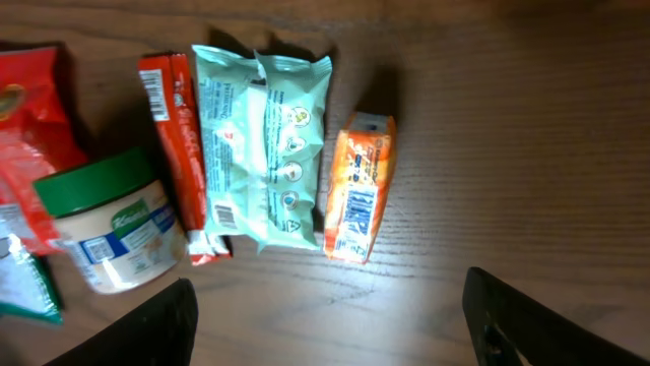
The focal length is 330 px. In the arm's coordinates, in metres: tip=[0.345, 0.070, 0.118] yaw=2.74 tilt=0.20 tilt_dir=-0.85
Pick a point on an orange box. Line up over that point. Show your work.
Orange box: pixel (364, 153)
Spot straight below the gripper: (350, 200)
Offset right in the picture ~ 0.006 m
Offset up in the picture ~ 0.025 m
Picture right, in the arm's axes = (cos(yaw), sin(yaw)) = (cos(2.74), sin(2.74)) = (-0.920, 0.391)
Picture up, in the arm's axes = (-sin(yaw), cos(yaw)) = (-0.391, -0.920)
Move = offset right * picture right + offset up * picture up = 0.006 * (-0.920, 0.391) + 0.025 * (-0.391, -0.920) = (-0.015, -0.021) m
Goal = tip + move = (0.345, 0.070) + (-0.015, -0.021) = (0.330, 0.049) m
Distance to move = sqrt((-0.015)**2 + (-0.021)**2) = 0.026 m
Lined up to begin with (within 0.02 m)? 0.026 >= 0.02, so no
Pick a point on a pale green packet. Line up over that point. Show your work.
Pale green packet: pixel (262, 95)
Spot straight below the gripper: (350, 200)
Offset right in the picture ~ -0.053 m
Offset up in the picture ~ 0.049 m
Picture right, in the arm's axes = (cos(yaw), sin(yaw)) = (cos(2.74), sin(2.74)) = (-0.920, 0.391)
Picture up, in the arm's axes = (-sin(yaw), cos(yaw)) = (-0.391, -0.920)
Move = offset right * picture right + offset up * picture up = -0.053 * (-0.920, 0.391) + 0.049 * (-0.391, -0.920) = (0.030, -0.066) m
Goal = tip + move = (0.345, 0.070) + (0.030, -0.066) = (0.375, 0.004) m
Distance to move = sqrt(0.030**2 + (-0.066)**2) = 0.072 m
Lined up to begin with (within 0.02 m)? 0.072 >= 0.02, so no
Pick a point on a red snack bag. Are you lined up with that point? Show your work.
Red snack bag: pixel (39, 151)
Spot straight below the gripper: (350, 200)
Offset right in the picture ~ -0.214 m
Offset up in the picture ~ 0.009 m
Picture right, in the arm's axes = (cos(yaw), sin(yaw)) = (cos(2.74), sin(2.74)) = (-0.920, 0.391)
Picture up, in the arm's axes = (-sin(yaw), cos(yaw)) = (-0.391, -0.920)
Move = offset right * picture right + offset up * picture up = -0.214 * (-0.920, 0.391) + 0.009 * (-0.391, -0.920) = (0.193, -0.092) m
Goal = tip + move = (0.345, 0.070) + (0.193, -0.092) = (0.538, -0.022) m
Distance to move = sqrt(0.193**2 + (-0.092)**2) = 0.214 m
Lined up (within 0.02 m)? 0.214 >= 0.02, so no
